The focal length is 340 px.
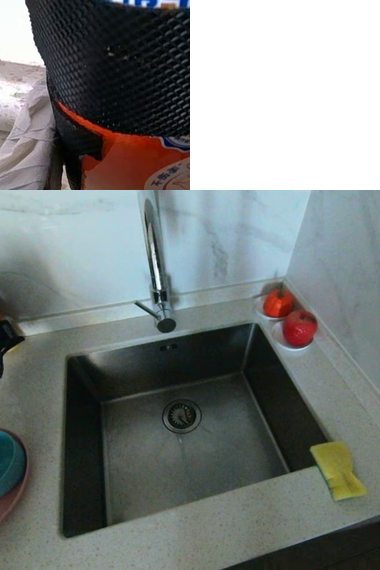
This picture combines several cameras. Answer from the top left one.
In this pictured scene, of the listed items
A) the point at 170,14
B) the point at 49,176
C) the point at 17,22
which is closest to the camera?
the point at 170,14

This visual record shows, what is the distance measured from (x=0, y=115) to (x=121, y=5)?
13.4 cm

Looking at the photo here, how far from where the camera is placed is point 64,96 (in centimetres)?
8.2

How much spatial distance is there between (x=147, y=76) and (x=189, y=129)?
1.9 centimetres

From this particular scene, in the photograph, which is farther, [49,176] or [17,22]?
[17,22]

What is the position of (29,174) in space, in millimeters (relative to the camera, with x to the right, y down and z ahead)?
(-17, 21, 90)

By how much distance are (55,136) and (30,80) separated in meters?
0.055

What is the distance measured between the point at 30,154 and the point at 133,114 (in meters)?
0.037

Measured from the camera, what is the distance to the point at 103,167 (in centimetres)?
9.2

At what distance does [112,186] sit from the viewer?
0.096m

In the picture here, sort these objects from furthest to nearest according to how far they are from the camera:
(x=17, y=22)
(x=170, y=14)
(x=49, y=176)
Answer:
(x=17, y=22)
(x=49, y=176)
(x=170, y=14)

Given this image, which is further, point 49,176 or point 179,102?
point 49,176

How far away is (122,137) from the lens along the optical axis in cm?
8.0

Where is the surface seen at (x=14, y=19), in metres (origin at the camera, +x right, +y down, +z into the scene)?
(-0.032, -0.030, 0.138)

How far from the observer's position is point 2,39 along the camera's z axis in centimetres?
14.8

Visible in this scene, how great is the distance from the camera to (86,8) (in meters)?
0.062

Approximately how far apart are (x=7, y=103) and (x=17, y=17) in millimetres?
48

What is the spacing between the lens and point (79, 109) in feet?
0.265

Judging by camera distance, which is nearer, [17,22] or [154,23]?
[154,23]

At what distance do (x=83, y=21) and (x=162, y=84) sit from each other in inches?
0.78

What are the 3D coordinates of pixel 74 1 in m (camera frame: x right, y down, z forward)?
(-0.004, -0.017, 0.062)

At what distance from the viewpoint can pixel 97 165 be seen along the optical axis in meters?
0.092

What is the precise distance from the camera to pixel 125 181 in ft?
0.302
